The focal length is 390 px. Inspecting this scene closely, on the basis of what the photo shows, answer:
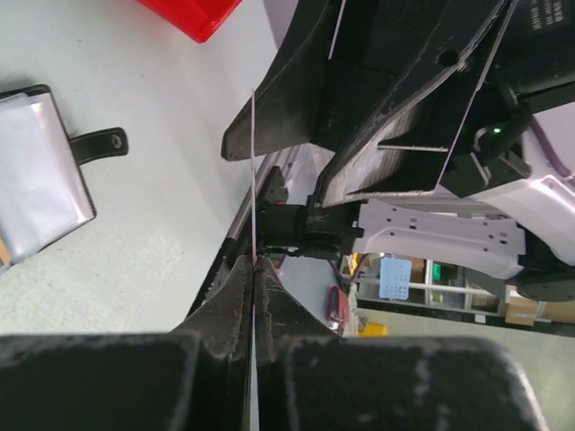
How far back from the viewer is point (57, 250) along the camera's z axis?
0.275 metres

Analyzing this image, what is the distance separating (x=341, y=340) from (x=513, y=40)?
0.842 ft

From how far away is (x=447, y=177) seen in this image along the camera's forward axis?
307 millimetres

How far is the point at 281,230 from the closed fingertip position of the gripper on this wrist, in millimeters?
385

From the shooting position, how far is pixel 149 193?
364mm

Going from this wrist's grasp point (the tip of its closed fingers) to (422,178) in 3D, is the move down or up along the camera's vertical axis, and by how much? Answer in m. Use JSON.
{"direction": "up", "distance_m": 0.037}

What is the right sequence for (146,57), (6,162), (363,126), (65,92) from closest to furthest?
(363,126)
(6,162)
(65,92)
(146,57)

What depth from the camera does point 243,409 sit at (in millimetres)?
60

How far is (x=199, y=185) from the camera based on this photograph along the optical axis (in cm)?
44.0

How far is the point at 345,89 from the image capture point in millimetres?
209

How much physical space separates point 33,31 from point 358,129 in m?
0.243

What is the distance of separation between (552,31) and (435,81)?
4.45 inches

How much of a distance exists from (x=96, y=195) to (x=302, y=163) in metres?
0.476

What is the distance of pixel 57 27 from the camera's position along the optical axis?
268 mm

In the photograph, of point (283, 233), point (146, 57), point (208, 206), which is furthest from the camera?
point (283, 233)

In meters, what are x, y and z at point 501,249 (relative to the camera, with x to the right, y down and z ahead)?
(0.247, 0.039, 0.464)

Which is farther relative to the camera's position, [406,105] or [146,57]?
[146,57]

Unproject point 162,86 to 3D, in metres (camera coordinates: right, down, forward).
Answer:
(-0.125, -0.128, 0.376)

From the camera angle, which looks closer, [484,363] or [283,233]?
[484,363]

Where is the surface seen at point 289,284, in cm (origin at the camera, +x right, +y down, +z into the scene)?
(0.3, 12.5, 70.5)

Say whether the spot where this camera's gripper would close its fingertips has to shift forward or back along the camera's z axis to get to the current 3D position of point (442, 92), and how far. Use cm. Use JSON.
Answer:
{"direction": "forward", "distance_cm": 3.7}

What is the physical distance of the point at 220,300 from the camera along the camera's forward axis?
9.6 centimetres

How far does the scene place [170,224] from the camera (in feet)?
1.293

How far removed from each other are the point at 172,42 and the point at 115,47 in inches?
3.22

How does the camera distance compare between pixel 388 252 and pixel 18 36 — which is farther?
pixel 388 252

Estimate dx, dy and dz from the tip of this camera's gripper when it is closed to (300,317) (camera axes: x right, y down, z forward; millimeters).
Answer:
(16, 4, -62)

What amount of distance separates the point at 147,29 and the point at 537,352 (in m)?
4.787
